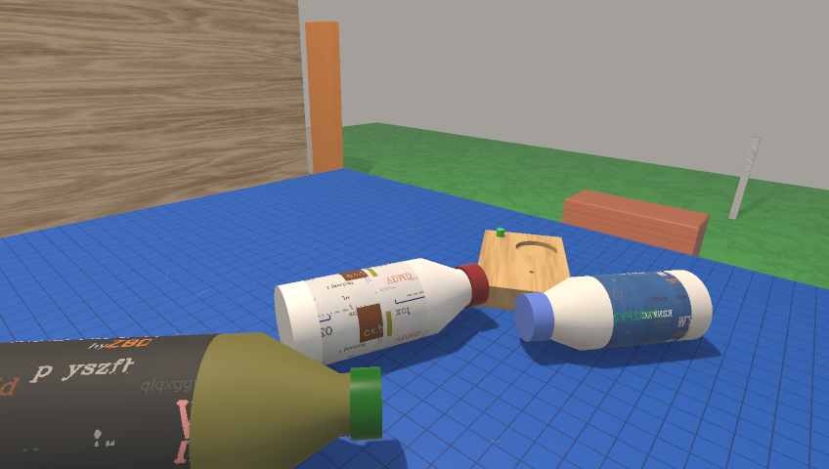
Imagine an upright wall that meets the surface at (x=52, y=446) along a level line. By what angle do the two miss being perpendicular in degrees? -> 61
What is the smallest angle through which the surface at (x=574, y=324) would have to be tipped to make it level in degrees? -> 80
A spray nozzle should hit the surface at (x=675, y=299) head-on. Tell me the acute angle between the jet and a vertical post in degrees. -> 48
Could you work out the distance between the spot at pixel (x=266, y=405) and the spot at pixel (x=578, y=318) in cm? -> 18.5
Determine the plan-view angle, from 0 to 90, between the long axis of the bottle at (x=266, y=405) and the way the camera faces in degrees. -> 83
